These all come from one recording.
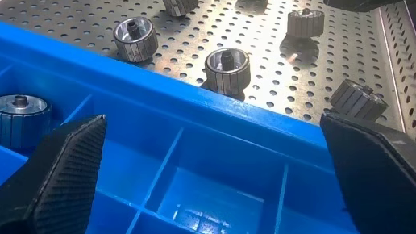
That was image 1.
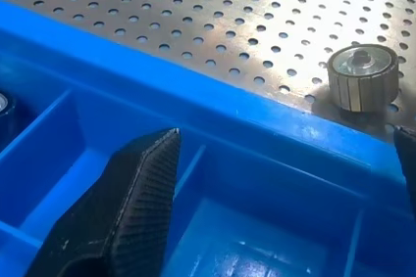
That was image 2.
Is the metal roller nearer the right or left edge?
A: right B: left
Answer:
A
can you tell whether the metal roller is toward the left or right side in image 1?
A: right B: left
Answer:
B
